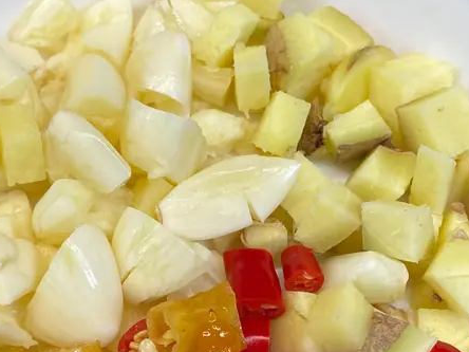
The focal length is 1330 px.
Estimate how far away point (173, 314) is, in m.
0.244
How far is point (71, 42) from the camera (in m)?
0.275
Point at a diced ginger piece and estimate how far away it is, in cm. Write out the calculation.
Location: (321, 208)
Edges: (296, 155), (338, 242)
Span in the image = √((338 - 296)² + (242 - 155)²) = 97 px
Physical span ≈ 1.9 cm
Distance from the camera = focal length · physical span / span in the image = 1330 · 1.9 / 97 = 26.1 cm
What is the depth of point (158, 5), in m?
0.273
